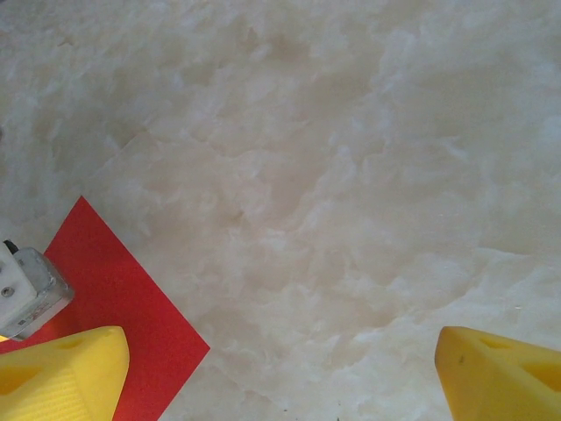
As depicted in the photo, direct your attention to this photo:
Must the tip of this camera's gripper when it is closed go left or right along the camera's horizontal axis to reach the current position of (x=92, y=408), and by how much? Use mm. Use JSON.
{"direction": "left", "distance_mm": 43}

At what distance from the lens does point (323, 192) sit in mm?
226

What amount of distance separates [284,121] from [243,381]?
0.587ft

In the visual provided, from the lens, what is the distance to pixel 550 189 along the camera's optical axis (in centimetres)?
17.7

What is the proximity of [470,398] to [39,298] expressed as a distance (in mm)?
231

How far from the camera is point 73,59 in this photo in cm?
36.7

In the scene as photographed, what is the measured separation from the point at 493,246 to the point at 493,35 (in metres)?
0.125

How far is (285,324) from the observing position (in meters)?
0.219

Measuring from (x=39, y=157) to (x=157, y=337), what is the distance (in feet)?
0.801

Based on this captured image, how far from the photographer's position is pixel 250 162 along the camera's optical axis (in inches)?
9.94

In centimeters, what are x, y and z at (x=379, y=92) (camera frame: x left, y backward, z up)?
(-6.4, -22.3, 7.9)

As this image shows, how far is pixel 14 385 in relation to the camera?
71 millimetres

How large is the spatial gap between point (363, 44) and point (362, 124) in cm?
5.9

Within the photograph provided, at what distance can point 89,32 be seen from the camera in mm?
364

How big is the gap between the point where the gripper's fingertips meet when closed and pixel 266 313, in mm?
135

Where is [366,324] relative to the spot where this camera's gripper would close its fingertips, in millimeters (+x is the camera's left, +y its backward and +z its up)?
(-49, -106, -29)

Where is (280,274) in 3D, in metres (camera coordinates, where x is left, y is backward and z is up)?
(0.000, -0.227, -0.039)

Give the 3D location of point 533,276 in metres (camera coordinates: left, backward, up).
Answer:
(-0.128, -0.172, -0.032)

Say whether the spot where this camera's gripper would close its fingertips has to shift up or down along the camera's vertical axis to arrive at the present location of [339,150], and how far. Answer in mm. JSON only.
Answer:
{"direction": "up", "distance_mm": 77}

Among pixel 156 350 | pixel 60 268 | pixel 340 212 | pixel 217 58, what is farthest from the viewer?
pixel 60 268

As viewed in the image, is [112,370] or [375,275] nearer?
[112,370]

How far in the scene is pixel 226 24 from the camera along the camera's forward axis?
0.288 metres

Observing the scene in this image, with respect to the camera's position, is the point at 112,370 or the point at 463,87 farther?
the point at 463,87

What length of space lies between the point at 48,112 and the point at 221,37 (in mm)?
218

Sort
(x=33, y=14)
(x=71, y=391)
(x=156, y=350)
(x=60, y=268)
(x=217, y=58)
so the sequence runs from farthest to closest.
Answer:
1. (x=33, y=14)
2. (x=60, y=268)
3. (x=217, y=58)
4. (x=156, y=350)
5. (x=71, y=391)

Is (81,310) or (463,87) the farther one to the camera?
(81,310)

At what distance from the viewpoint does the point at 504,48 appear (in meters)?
0.198
